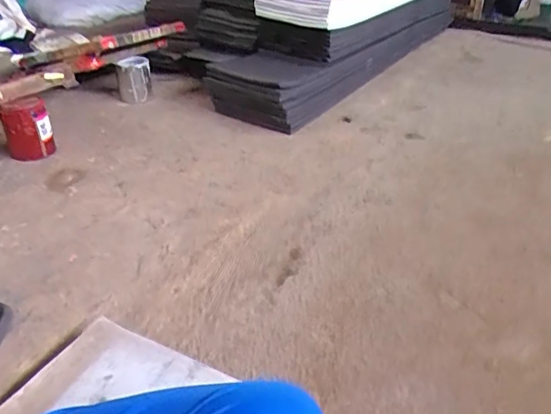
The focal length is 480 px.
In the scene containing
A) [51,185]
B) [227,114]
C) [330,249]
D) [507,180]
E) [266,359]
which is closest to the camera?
[266,359]

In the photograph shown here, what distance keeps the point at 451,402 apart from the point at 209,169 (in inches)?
29.68

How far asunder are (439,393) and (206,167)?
0.744 meters

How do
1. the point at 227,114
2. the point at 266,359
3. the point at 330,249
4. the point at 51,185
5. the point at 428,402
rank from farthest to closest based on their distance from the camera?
1. the point at 227,114
2. the point at 51,185
3. the point at 330,249
4. the point at 266,359
5. the point at 428,402

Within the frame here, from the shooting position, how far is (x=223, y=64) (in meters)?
1.358

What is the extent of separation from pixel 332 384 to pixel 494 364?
9.60 inches

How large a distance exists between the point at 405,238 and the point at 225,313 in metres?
0.369

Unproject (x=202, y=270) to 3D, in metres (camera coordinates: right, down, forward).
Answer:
(-0.136, 0.118, 0.904)

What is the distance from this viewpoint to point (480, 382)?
0.674 meters

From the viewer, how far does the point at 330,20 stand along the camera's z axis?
4.053 feet

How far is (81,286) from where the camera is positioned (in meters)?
0.879

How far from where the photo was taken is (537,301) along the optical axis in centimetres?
78.0

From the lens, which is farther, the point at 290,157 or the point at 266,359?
the point at 290,157

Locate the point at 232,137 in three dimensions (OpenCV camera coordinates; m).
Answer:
(-0.117, -0.189, 1.305)

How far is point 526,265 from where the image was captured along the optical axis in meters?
0.839

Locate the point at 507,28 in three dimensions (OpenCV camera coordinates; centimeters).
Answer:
(67.7, -51.8, 136.0)

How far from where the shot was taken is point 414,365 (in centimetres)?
69.6

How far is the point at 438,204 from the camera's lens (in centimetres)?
101.7

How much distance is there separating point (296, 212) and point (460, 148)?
413 millimetres

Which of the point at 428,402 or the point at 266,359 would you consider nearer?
the point at 428,402

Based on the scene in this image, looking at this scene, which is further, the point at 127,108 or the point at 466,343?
the point at 127,108

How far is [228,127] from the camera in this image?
4.335 feet

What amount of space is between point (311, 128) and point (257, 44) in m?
0.272
